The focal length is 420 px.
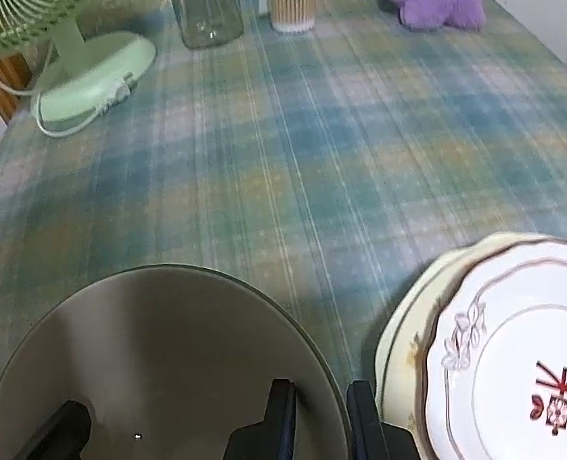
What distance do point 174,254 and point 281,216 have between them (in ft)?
0.27

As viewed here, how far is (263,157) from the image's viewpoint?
0.34 metres

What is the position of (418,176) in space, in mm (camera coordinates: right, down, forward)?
(104, -44, 313)

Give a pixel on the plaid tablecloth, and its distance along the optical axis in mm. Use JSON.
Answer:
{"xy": [321, 150], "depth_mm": 338}

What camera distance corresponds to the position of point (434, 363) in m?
0.18

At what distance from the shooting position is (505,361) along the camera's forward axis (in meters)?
0.19

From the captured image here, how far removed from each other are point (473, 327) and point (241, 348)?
12.8cm

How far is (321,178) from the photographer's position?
1.050 ft

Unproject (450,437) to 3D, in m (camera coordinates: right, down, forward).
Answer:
(0.074, 0.091, 0.158)

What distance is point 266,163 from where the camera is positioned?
1.102ft

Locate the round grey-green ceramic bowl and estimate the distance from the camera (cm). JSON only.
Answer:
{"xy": [159, 366], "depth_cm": 14.7}

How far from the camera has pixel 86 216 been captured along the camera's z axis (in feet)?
1.07

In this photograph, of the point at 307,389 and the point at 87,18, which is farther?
the point at 87,18

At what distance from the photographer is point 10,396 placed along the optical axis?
115mm

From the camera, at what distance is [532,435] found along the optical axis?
170 millimetres

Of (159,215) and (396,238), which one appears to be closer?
(396,238)

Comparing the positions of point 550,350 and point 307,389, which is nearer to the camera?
point 307,389

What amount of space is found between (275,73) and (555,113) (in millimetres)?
294

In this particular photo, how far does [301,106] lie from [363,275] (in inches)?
7.26

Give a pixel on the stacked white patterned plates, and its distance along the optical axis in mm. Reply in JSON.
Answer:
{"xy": [558, 386], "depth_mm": 182}
